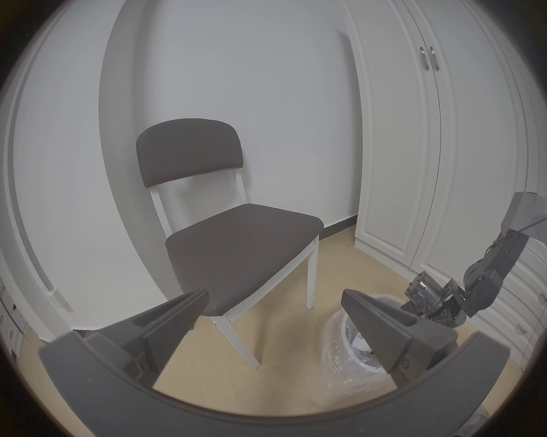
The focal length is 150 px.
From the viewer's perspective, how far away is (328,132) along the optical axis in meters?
0.791

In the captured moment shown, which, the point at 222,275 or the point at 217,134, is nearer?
the point at 222,275

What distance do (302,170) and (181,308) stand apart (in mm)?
850

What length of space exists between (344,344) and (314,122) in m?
0.973

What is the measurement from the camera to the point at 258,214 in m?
0.499

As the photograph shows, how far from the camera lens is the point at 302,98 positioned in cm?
64.8

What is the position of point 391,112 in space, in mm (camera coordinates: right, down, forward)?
(538, -489, 459)

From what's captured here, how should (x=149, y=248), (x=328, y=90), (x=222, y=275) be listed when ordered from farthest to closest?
(x=328, y=90)
(x=149, y=248)
(x=222, y=275)

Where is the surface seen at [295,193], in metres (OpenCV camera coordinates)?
(0.131, -0.152, 0.852)

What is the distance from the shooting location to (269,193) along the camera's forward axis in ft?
2.557

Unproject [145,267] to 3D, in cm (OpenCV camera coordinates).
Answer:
(-41.0, 15.5, 36.6)

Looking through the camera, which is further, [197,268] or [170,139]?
[170,139]

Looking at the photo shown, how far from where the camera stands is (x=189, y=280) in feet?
0.799

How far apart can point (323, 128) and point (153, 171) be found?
2.876 feet

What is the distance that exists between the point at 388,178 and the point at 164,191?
3.433 feet

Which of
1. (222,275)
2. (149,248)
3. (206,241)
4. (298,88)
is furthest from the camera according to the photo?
(298,88)

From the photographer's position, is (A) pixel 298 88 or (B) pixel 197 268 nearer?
(B) pixel 197 268

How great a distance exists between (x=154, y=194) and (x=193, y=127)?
0.862 feet

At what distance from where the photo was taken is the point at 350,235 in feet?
3.549

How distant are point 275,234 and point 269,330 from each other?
0.446 metres

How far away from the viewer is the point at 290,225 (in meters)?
0.402

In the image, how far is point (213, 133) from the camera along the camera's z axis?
47.4 centimetres

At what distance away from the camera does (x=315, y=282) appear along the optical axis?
1.727 ft
